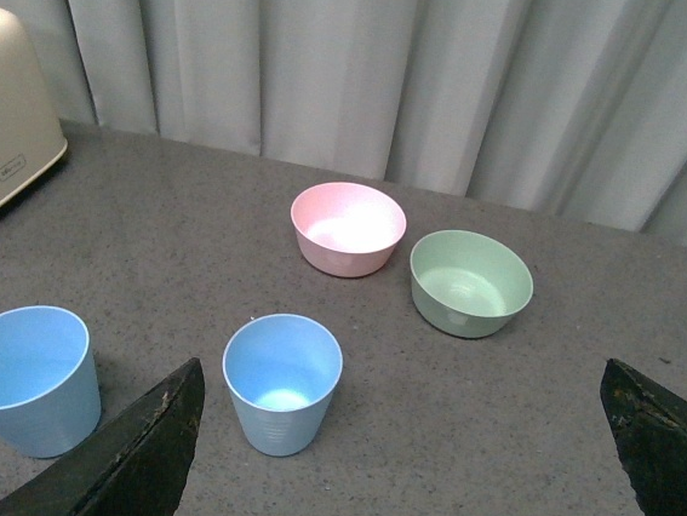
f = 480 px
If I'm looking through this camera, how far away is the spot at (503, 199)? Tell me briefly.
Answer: Looks like 0.663 meters.
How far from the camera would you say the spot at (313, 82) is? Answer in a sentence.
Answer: The camera is 0.572 meters from the spot at (313, 82).
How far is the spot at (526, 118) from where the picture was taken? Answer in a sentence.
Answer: The camera is 0.591 meters from the spot at (526, 118).
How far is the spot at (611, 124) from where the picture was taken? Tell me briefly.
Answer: Around 0.596 meters.
